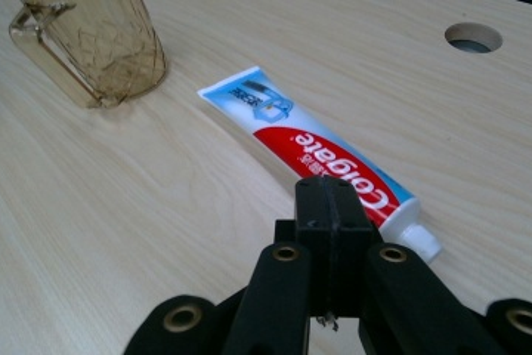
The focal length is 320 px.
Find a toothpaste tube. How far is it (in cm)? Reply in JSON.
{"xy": [314, 151], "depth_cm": 19.2}
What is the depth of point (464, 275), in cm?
17.8
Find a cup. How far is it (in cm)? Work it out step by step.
Position in the image: (87, 40)
Opposite edges: (25, 53), (163, 53)
Apparent span = 163 - 25 = 138 px
Real span ≈ 10.2 cm
Depth = focal length · real span / apparent span = 320 · 10.2 / 138 = 23.7 cm
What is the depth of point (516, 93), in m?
0.251
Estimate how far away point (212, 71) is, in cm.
29.6
